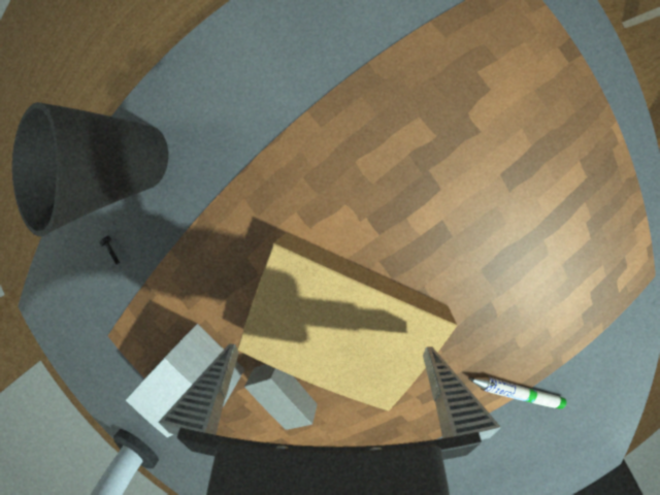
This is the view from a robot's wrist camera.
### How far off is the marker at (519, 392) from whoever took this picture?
0.183 metres.

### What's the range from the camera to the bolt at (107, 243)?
0.199 metres.

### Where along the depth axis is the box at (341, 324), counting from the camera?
0.164 metres.

